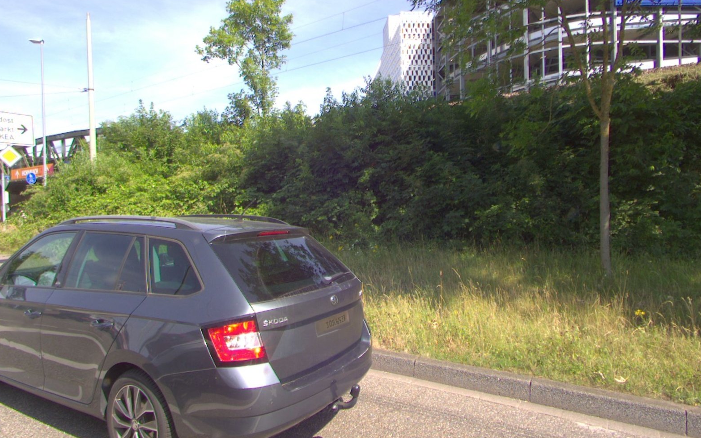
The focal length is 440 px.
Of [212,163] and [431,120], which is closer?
[431,120]

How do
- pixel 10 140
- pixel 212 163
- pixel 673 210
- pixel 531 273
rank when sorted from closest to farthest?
pixel 531 273 → pixel 673 210 → pixel 10 140 → pixel 212 163

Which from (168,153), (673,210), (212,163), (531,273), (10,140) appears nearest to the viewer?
(531,273)

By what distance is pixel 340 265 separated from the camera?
3.21 metres

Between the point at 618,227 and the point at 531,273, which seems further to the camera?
the point at 618,227

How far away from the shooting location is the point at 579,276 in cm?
763

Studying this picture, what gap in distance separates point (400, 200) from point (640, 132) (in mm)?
6381

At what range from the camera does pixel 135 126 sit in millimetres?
25261

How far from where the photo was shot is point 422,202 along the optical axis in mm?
10380

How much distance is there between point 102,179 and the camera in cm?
1588

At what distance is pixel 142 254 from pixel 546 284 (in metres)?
6.53

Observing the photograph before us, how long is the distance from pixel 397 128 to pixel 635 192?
625cm

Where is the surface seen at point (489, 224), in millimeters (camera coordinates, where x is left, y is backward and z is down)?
(-3029, -9777, 109)

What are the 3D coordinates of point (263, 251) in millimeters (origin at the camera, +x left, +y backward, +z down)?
(554, -2758, 198)

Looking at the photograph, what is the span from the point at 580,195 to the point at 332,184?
5.88 meters

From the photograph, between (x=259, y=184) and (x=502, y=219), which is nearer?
(x=502, y=219)

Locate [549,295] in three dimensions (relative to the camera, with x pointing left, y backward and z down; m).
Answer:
(-2.81, -6.36, 1.04)

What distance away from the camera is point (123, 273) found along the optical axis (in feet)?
10.9

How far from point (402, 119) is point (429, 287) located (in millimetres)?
6784

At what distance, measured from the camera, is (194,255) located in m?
2.58

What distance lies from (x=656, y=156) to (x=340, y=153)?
751 cm

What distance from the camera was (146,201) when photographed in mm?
14071

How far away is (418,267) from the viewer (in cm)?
844
